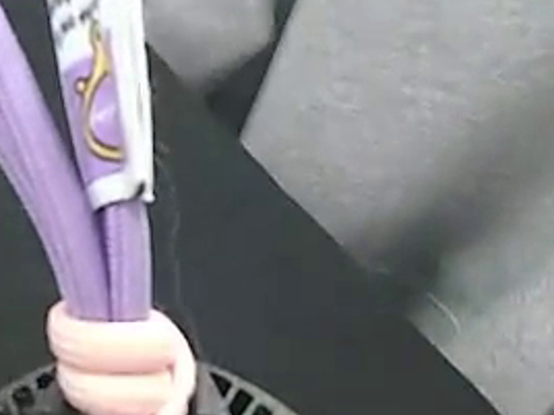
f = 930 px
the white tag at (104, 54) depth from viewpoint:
10.5 centimeters
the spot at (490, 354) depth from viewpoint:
55.2 centimeters
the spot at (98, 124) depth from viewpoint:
10.8 centimeters
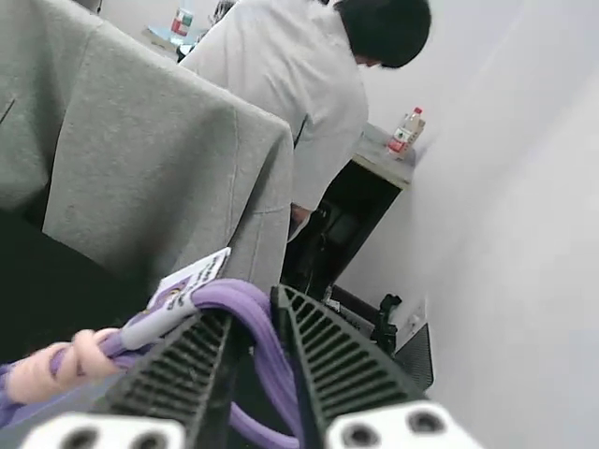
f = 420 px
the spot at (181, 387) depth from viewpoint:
8.7 centimeters
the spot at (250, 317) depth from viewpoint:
11.3 centimeters
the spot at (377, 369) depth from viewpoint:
9.1 centimeters
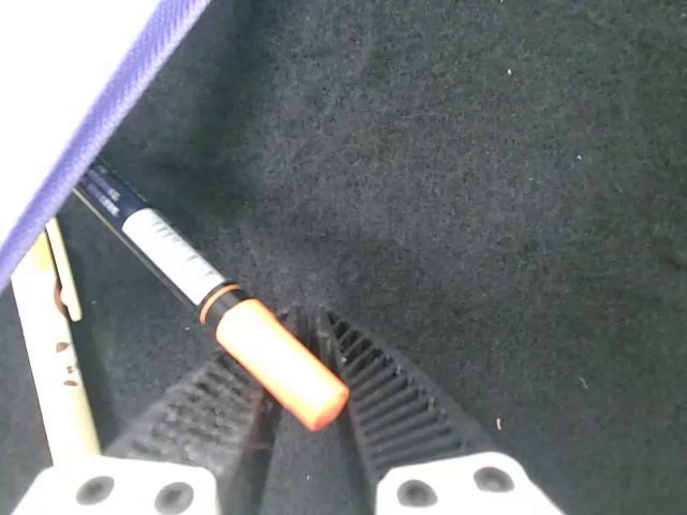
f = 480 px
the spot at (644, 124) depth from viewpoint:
14.7 centimeters
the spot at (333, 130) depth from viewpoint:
15.2 centimeters
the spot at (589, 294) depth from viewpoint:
14.7 centimeters
